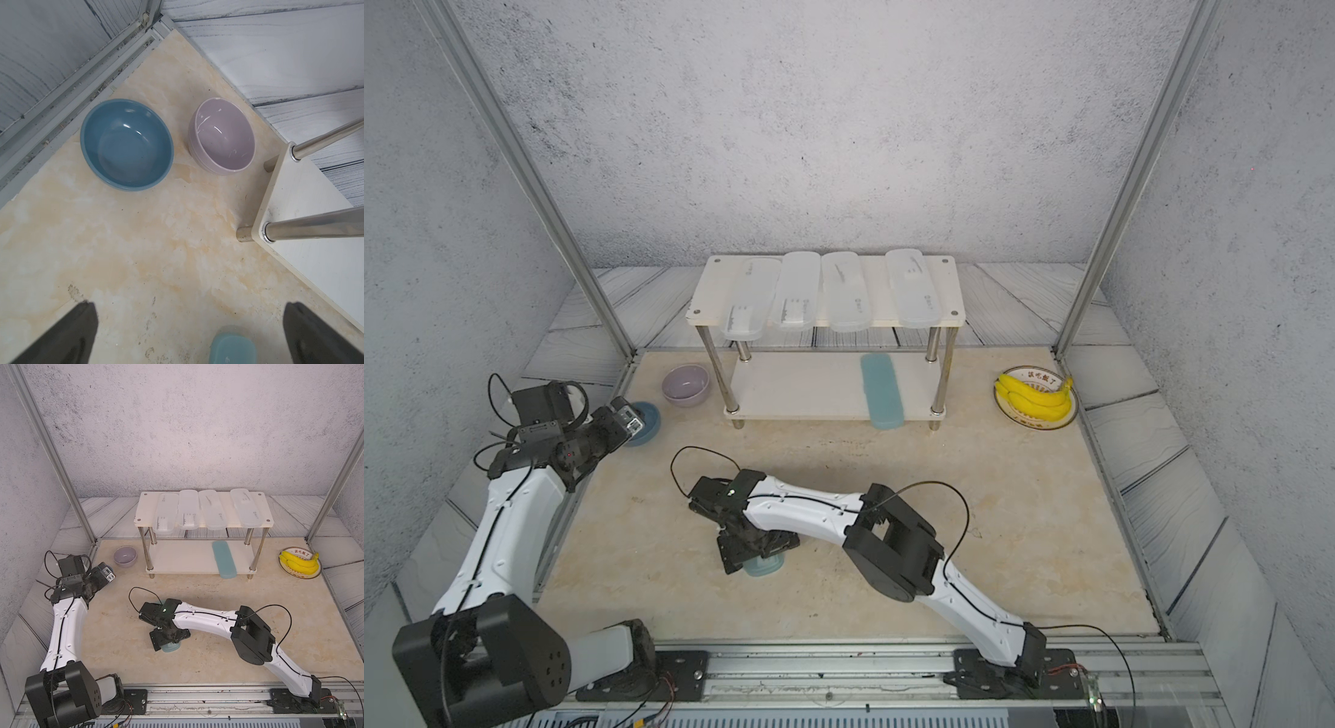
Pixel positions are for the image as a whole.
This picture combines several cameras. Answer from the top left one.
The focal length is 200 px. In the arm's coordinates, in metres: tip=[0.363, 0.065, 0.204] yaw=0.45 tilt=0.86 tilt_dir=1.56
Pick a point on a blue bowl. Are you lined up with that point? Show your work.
Blue bowl: at (126, 145)
Where the gripper would land if lowered straight down: (116, 275)
Gap right in the picture ≈ -0.001 m
Gap up in the picture ≈ 0.166 m
Picture right, in the arm's axes = (cos(yaw), sin(yaw)) = (cos(0.45), sin(0.45)) = (0.900, 0.435)
Picture up, in the arm's axes = (-sin(yaw), cos(yaw)) = (-0.435, 0.900)
Move = gap right × picture right + gap up × picture up = -0.001 × (0.900, 0.435) + 0.166 × (-0.435, 0.900) = (-0.073, 0.149) m
New position = tip + move = (0.363, 0.065) + (-0.073, 0.149) = (0.290, 0.214) m
Length of the move = √((-0.073)² + 0.149²) = 0.166 m
Lined up (within 0.02 m)? 0.166 ≥ 0.02, so no
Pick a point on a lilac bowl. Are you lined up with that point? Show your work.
Lilac bowl: at (222, 135)
Where the gripper would land if lowered straight down: (116, 275)
Gap right in the picture ≈ 0.155 m
Gap up in the picture ≈ 0.209 m
Picture right, in the arm's axes = (cos(yaw), sin(yaw)) = (cos(0.45), sin(0.45)) = (0.900, 0.435)
Picture up, in the arm's axes = (-sin(yaw), cos(yaw)) = (-0.435, 0.900)
Move = gap right × picture right + gap up × picture up = 0.155 × (0.900, 0.435) + 0.209 × (-0.435, 0.900) = (0.049, 0.256) m
New position = tip + move = (0.363, 0.065) + (0.049, 0.256) = (0.412, 0.321) m
Length of the move = √(0.049² + 0.256²) = 0.261 m
Lined up (within 0.02 m)? 0.261 ≥ 0.02, so no
